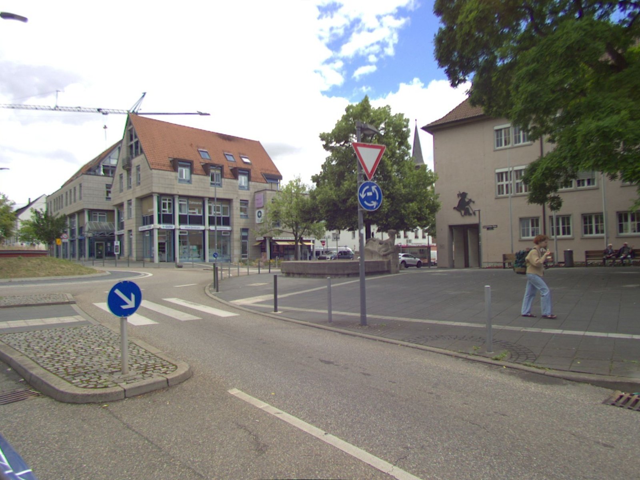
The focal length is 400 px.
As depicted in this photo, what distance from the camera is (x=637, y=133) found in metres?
9.90

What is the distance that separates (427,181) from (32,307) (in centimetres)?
2282

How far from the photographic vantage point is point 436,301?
11.1 metres

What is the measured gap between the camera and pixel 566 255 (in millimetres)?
23968

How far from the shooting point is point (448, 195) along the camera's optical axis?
109ft

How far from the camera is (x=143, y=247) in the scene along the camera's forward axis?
144 ft

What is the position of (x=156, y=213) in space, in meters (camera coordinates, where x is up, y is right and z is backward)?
(2.68, -16.83, -40.51)

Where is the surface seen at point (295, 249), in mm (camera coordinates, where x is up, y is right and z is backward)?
(-984, -2769, -44950)

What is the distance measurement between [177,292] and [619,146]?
15.0 metres

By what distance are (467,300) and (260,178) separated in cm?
4259

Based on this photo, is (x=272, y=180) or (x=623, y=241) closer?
(x=623, y=241)

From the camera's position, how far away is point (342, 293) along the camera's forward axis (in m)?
13.7

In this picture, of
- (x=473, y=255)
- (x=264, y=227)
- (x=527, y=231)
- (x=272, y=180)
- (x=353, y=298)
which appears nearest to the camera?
(x=353, y=298)

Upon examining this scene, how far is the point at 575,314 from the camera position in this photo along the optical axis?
8323 millimetres

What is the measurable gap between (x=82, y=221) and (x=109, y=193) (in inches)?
215

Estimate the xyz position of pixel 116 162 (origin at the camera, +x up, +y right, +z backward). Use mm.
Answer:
(10794, -29193, -56174)

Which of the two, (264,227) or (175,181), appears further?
(264,227)

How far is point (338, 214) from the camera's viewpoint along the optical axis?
97.9 ft

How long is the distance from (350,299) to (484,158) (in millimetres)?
23973

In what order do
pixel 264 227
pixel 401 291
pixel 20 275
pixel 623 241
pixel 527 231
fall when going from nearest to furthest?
1. pixel 401 291
2. pixel 20 275
3. pixel 623 241
4. pixel 527 231
5. pixel 264 227

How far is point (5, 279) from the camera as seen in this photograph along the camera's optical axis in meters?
18.2

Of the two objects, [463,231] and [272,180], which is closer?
[463,231]

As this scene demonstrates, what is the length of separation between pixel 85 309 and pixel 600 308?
12.6m
